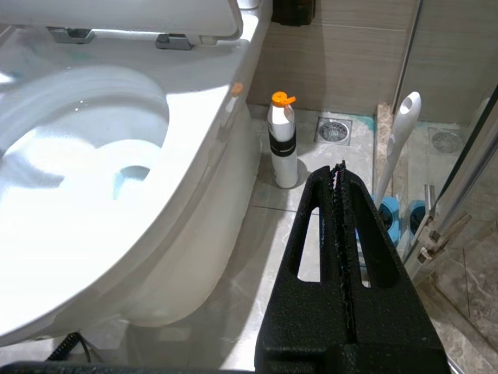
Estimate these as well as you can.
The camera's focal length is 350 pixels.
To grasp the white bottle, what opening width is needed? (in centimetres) 5.8 centimetres
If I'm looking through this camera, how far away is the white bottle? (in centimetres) 73.4 centimetres
